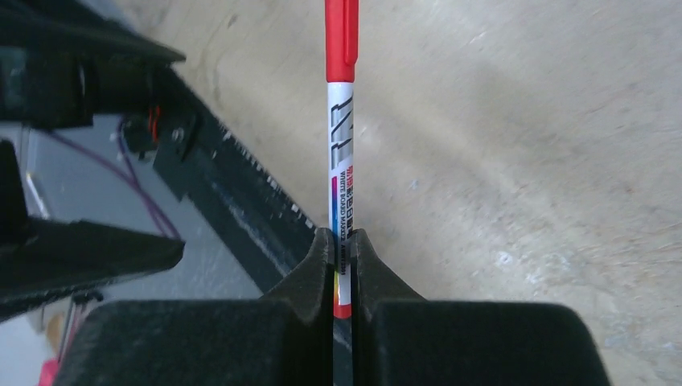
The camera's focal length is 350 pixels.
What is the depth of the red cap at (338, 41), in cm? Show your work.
Actual span ≈ 1.1 cm
Edges: (326, 41), (357, 41)
Span in the image = 357 - 326 = 31 px
Distance from the camera = focal length · actual span / span in the image = 350 · 1.1 / 31 = 12.4 cm
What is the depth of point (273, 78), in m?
0.32
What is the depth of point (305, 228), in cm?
33.1
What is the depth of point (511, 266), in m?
0.24
